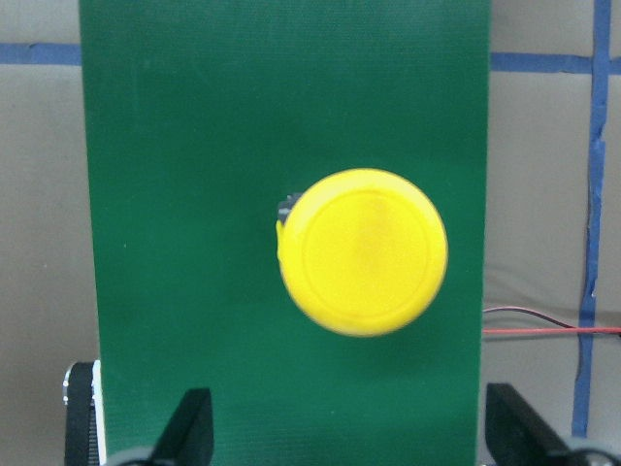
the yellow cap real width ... 2.1 in
